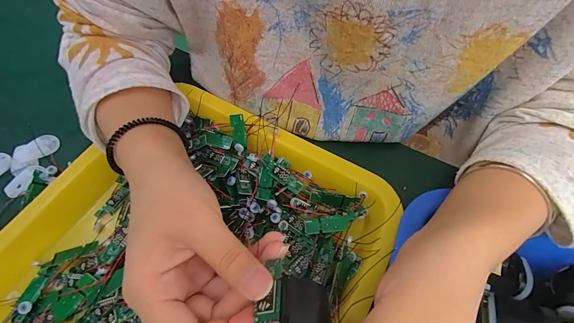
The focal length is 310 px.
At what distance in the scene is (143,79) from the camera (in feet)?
0.76

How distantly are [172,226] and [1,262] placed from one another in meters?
0.18

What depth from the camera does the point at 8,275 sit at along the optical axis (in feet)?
0.78

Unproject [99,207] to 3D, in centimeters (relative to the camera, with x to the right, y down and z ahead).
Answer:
(-17.0, 4.2, 28.0)

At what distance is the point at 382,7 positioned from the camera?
0.637 ft

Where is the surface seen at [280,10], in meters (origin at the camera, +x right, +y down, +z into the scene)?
(-0.005, -0.110, 0.225)

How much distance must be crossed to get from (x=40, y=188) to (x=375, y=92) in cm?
30.7

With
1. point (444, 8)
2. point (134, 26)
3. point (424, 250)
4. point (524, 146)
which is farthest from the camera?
point (134, 26)

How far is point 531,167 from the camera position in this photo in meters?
0.20

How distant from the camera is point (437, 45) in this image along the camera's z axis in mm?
213

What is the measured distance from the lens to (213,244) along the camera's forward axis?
0.15 meters

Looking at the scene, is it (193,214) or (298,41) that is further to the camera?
(298,41)

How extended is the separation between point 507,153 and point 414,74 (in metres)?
0.08

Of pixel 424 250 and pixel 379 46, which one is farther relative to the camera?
pixel 379 46

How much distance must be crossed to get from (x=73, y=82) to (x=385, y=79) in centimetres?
25.4

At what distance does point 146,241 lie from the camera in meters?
0.15

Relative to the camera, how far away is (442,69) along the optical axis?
228 millimetres

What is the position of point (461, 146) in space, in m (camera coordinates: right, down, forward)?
(0.174, -0.015, 0.308)

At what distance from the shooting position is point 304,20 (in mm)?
226

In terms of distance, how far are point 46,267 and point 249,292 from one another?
19.9 centimetres

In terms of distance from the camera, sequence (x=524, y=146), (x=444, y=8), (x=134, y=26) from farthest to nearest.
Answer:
(x=134, y=26), (x=524, y=146), (x=444, y=8)

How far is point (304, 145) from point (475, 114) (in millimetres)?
163

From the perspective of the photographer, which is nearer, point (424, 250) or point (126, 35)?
point (424, 250)
